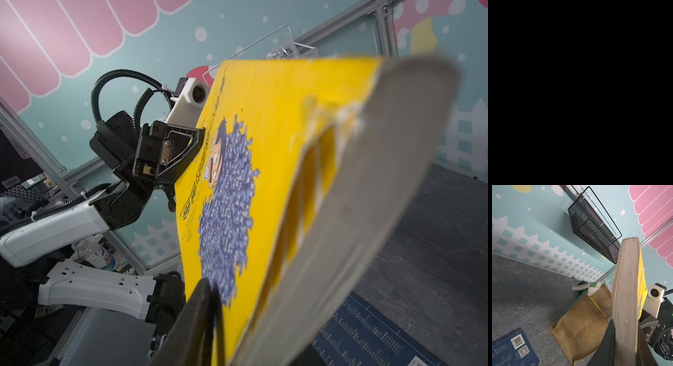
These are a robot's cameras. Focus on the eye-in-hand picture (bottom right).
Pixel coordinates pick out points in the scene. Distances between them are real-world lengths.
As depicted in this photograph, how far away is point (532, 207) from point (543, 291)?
0.35m

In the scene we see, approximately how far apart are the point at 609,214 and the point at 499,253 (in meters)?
0.57

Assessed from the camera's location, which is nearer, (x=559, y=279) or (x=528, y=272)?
(x=528, y=272)

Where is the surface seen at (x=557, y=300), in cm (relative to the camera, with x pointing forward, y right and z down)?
(56.7, -12.7, 12.4)

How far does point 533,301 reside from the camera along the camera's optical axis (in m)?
0.47

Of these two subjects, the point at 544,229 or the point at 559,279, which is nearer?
the point at 544,229

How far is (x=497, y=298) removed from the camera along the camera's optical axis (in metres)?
0.39

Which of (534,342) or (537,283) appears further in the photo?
(537,283)

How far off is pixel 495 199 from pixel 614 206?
497mm

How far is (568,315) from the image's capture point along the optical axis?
1.359 ft

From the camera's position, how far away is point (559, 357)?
41.7 cm

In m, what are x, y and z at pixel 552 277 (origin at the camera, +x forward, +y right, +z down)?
(0.653, -0.177, 0.010)

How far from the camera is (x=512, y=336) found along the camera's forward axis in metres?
0.36

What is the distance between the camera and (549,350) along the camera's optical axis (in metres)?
0.41

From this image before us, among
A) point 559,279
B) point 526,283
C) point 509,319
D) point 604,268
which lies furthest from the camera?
point 604,268

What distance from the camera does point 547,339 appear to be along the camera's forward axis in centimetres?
42.3

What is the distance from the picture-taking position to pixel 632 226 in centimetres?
66.1

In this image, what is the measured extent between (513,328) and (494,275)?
0.20 m

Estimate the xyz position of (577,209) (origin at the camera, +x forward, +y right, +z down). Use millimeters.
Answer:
(441, -19, -270)

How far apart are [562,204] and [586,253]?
334 millimetres

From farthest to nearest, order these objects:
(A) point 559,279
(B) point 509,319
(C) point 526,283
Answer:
(A) point 559,279 > (C) point 526,283 > (B) point 509,319

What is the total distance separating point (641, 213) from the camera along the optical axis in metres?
0.60

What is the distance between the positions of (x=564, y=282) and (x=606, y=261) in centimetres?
42.9
